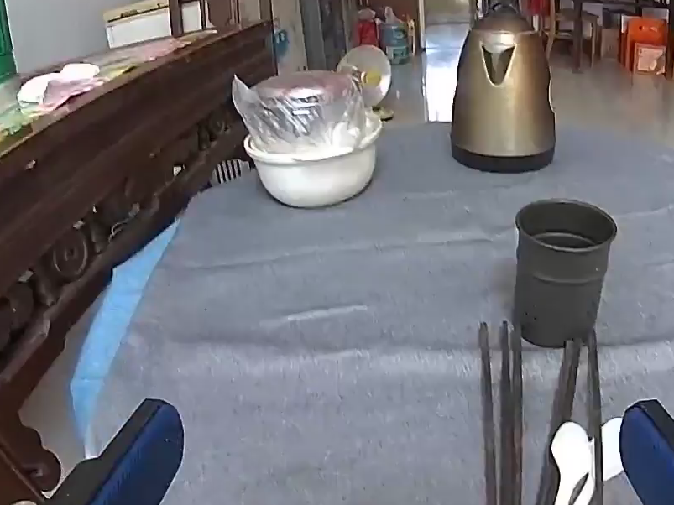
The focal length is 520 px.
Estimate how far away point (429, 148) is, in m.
0.809
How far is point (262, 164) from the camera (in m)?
0.623
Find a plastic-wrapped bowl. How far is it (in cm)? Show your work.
Pixel: (298, 182)
Endpoints: (259, 176), (375, 157)
Apparent size = √((375 − 259)² + (176 − 157)²) = 118 px
Physical size ≈ 15.2 cm
Distance = focal length × physical size ÷ apparent size = 520 × 15.2 ÷ 118 = 67.0 cm
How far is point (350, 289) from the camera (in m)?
0.500
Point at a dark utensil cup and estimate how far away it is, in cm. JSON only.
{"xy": [559, 303], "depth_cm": 38.6}
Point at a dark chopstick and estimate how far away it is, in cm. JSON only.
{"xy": [597, 401], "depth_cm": 35.3}
